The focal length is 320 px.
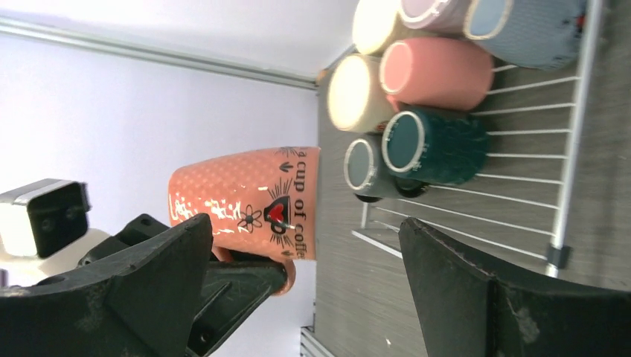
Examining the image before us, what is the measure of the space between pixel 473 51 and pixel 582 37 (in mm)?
100

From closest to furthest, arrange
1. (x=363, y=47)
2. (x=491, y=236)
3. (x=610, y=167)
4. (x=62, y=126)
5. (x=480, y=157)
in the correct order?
(x=610, y=167)
(x=480, y=157)
(x=491, y=236)
(x=363, y=47)
(x=62, y=126)

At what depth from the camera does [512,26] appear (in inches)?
9.92

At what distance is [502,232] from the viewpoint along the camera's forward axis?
1.252 ft

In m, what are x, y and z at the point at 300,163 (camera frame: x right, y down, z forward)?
(-0.006, -0.011, 0.178)

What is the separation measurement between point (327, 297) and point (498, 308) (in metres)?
0.765

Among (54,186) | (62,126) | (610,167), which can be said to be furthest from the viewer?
(62,126)

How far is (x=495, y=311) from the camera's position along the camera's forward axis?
73mm

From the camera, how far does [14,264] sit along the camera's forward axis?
0.197 metres

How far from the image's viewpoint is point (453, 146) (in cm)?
34.2

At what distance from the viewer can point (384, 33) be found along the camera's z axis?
1.363 ft

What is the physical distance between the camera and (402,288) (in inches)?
21.42

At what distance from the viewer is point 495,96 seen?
401 mm

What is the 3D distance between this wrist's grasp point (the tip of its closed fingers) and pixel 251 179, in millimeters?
46

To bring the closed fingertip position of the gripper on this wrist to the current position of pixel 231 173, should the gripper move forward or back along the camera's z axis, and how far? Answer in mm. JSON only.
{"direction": "forward", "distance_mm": 34}

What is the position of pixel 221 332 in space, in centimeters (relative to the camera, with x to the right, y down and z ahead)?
(-6.0, 9.9, 21.2)

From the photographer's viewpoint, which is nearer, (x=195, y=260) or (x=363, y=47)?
(x=195, y=260)

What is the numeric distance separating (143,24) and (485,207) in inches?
30.55

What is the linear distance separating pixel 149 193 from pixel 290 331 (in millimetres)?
547

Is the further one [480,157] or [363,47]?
[363,47]

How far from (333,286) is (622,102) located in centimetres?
62.3

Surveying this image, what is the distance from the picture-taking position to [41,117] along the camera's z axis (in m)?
0.718

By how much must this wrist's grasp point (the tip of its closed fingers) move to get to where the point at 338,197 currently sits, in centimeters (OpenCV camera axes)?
(6.7, 1.8, 62.3)

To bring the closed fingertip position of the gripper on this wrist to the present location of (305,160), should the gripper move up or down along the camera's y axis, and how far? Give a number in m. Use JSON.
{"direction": "up", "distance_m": 0.030}

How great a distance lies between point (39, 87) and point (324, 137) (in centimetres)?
67.3

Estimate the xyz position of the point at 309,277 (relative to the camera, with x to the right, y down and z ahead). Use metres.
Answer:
(-0.007, 0.280, 0.951)
